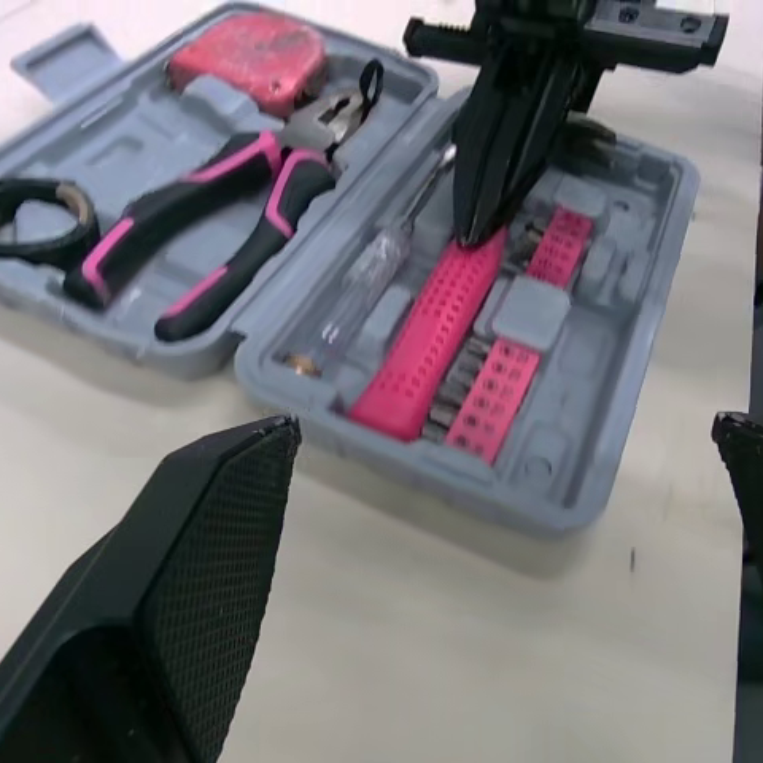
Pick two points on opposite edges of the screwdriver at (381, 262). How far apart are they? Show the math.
Physical size ≈ 1.4 cm
Edges: (364, 250), (396, 273)
Size in the image = sqrt((396 - 364)^2 + (273 - 250)^2) = 39 px
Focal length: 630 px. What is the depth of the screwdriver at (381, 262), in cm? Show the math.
Depth = focal length * physical size / size in the image = 630 * 1.4 / 39 = 22.6 cm
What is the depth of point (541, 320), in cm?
21.4
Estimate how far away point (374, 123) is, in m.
0.276
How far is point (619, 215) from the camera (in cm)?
26.9
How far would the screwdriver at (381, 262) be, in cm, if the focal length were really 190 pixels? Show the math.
Depth = focal length * physical size / size in the image = 190 * 1.4 / 39 = 6.8 cm
